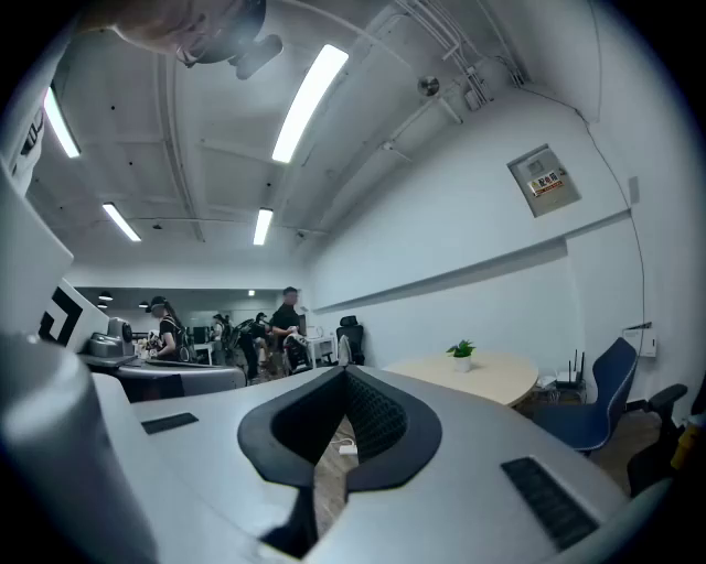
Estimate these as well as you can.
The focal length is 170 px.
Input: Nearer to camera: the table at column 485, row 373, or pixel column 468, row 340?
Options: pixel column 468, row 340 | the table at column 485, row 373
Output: the table at column 485, row 373
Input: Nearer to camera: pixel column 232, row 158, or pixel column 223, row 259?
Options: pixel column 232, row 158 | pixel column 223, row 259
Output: pixel column 232, row 158
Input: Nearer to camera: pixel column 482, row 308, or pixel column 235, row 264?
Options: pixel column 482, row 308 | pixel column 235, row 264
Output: pixel column 482, row 308
